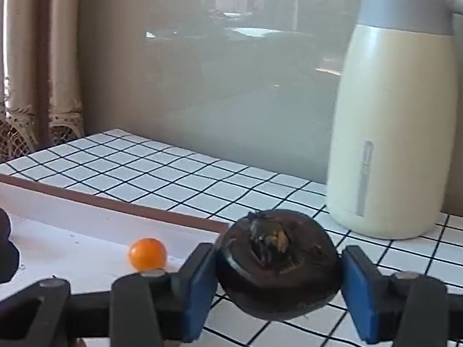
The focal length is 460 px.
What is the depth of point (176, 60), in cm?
72.4
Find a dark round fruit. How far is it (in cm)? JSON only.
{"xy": [279, 268], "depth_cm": 13.1}
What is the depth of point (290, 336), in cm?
32.7
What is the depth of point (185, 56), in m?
0.714
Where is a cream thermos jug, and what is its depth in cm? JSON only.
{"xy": [396, 101], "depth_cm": 43.6}
